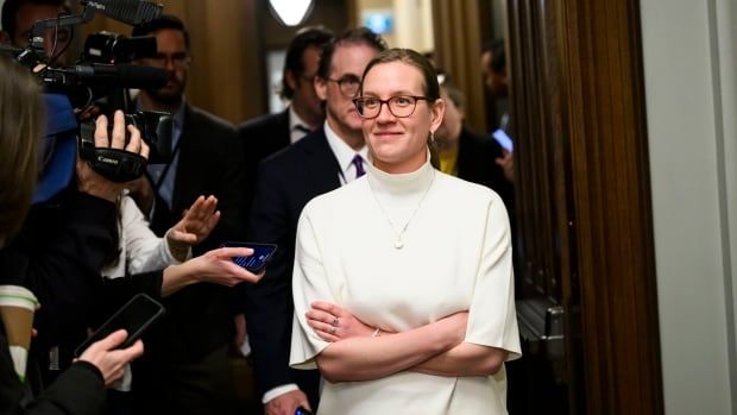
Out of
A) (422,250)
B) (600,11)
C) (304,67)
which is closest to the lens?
(422,250)

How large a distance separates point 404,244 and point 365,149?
0.68 meters

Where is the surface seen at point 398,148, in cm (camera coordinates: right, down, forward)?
(6, -12, 198)

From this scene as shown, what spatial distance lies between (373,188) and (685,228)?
771 millimetres

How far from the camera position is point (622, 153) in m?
2.28

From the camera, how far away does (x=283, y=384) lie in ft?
7.68

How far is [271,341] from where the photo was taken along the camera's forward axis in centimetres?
237

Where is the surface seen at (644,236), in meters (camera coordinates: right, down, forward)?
(0.65, 0.07, 2.29)

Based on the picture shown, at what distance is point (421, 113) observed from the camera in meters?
2.02

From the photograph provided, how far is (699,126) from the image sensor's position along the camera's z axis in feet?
7.36

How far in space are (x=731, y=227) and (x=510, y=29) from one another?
1.26m

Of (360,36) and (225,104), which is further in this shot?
(225,104)

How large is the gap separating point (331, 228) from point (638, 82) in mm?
826

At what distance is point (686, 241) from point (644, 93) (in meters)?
0.36

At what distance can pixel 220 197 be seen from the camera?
9.60 feet

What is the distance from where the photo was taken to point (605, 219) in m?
2.30

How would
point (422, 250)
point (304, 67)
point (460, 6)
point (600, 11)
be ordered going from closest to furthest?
point (422, 250) → point (600, 11) → point (304, 67) → point (460, 6)

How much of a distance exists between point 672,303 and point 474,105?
119 inches

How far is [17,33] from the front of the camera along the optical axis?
2439 millimetres

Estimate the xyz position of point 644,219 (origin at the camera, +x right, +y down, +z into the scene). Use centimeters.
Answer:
(65, 3, 228)

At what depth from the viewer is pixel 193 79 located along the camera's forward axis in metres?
3.88

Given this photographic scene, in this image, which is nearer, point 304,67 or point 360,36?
point 360,36
